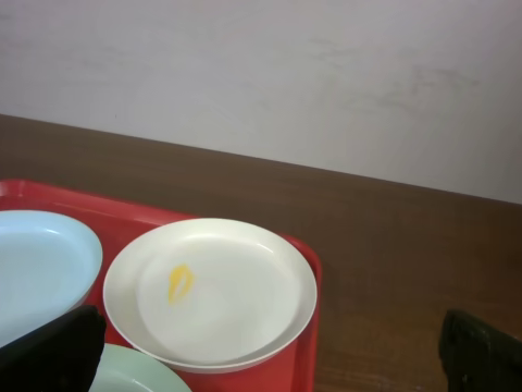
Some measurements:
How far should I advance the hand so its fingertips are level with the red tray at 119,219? 29.1 centimetres
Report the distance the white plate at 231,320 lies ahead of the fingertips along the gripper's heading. 16.1 centimetres
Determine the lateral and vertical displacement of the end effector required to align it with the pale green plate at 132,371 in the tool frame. 9.6 centimetres left, 14.2 centimetres down
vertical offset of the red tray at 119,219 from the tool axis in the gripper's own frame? 12.7 centimetres down
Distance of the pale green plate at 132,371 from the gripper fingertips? 19.7 centimetres
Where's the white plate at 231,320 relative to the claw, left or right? Left
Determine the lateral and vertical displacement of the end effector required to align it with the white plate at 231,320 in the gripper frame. 3.5 centimetres left, 15.5 centimetres down
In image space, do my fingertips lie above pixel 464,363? Yes
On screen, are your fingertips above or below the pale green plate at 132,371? Above
